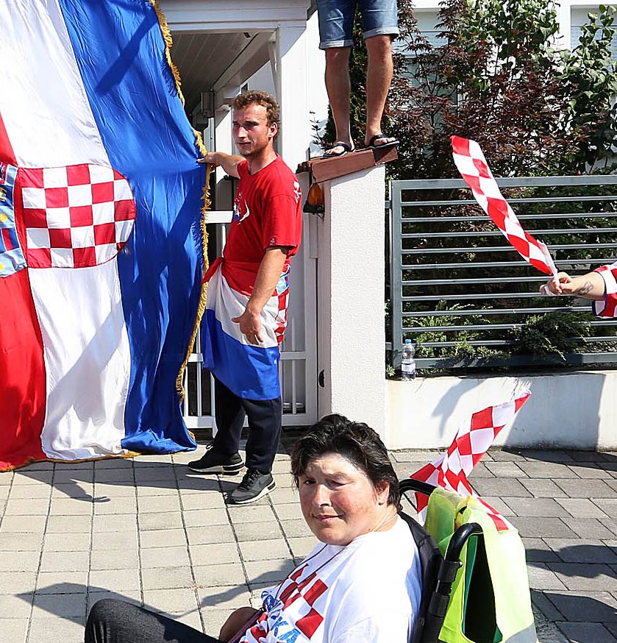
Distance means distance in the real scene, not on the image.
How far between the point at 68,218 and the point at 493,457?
9.36ft

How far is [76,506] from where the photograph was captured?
6.52 meters

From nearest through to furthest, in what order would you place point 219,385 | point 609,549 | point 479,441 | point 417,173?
point 479,441, point 609,549, point 219,385, point 417,173

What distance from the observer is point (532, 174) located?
9.99 m

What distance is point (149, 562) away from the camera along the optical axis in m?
5.66

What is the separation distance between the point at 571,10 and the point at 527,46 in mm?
2411

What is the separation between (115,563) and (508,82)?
644 centimetres

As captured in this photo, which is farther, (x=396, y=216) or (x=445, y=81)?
(x=445, y=81)

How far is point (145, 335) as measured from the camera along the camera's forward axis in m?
7.15

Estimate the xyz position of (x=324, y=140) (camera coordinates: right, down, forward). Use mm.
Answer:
(134, -1487, 10261)

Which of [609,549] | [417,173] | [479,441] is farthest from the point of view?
[417,173]

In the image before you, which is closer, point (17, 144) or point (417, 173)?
point (17, 144)

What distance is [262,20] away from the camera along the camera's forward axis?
24.6 ft

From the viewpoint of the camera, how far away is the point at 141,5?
713 centimetres

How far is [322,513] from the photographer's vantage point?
285cm

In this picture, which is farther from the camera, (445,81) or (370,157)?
(445,81)

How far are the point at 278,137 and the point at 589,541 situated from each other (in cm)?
289

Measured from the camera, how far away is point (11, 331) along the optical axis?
7.07 meters

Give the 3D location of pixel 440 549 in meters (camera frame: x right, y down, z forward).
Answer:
(0.31, 0.54, 3.02)

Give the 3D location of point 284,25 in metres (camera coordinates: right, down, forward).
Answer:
(-0.15, -1.79, 7.54)

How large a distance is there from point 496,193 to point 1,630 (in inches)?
98.8

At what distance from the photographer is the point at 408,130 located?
33.1 feet

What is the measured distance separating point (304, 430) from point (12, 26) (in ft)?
9.70
